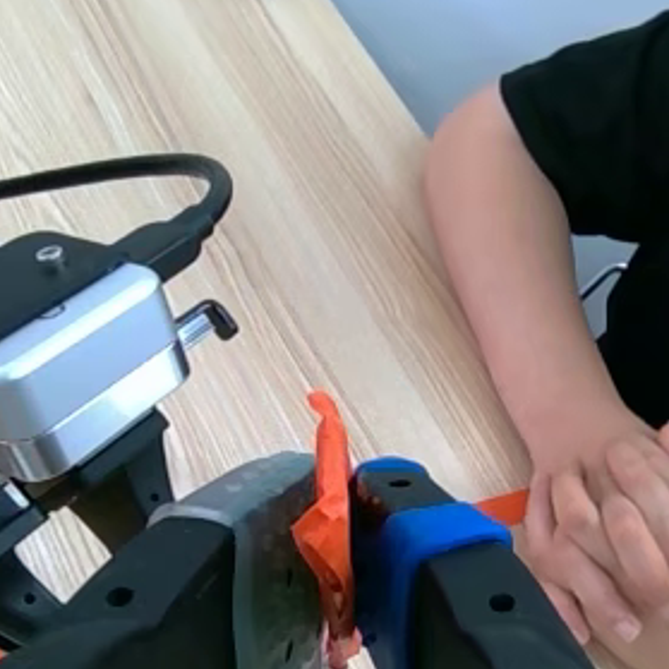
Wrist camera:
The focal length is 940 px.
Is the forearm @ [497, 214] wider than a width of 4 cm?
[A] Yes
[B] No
A
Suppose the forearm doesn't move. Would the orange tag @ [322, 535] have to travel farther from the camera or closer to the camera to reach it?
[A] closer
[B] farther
B
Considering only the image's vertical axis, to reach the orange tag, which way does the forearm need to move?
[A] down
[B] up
A
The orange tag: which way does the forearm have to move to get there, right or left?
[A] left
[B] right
A
